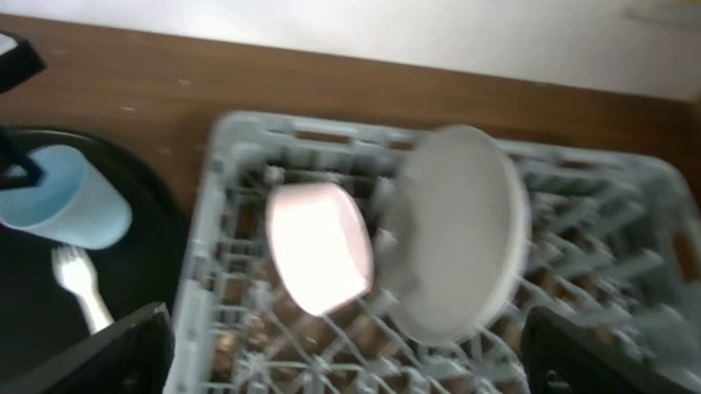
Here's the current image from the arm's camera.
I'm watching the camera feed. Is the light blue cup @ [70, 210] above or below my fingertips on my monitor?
The light blue cup @ [70, 210] appears above the fingertips in the photo.

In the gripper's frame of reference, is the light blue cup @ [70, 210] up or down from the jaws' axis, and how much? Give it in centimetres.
Move the gripper 8.8 cm down.

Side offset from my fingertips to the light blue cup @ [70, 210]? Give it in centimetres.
22.6 cm to the left or so.

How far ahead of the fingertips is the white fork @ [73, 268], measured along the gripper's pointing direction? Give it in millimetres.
235 mm in the pointing direction.

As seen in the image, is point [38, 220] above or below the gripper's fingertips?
In the image, point [38, 220] is above the gripper's fingertips.

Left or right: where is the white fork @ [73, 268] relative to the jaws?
Pretty sure it's left.

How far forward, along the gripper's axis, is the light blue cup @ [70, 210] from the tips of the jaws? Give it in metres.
0.213 m forward.

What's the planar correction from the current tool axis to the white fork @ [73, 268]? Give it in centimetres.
You'd move 25.9 cm to the left and 16.3 cm down.

